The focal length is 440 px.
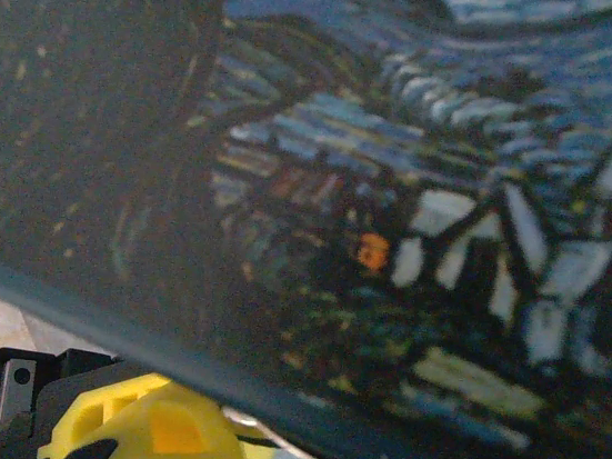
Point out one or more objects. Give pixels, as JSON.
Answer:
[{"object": "Starry Night tin", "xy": [387, 188]}]

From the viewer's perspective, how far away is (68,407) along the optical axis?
130 mm

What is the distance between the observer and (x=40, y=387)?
16.2 centimetres

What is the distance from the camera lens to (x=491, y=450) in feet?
0.171

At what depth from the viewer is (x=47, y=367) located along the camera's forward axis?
167mm

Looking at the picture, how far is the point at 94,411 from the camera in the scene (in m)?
0.128

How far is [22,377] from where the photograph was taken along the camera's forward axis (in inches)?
6.30

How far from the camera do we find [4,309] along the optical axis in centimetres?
58.7

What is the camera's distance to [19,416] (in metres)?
0.133
